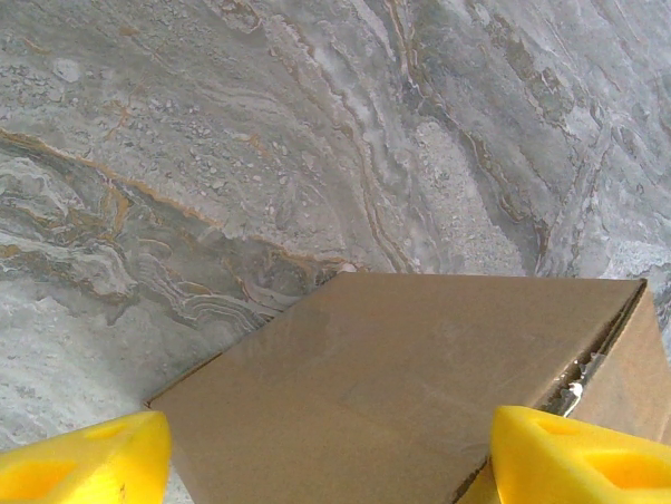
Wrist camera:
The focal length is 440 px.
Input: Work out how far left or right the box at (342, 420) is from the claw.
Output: Close to 0.5 cm to the right.
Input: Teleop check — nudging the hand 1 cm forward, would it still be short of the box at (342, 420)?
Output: yep
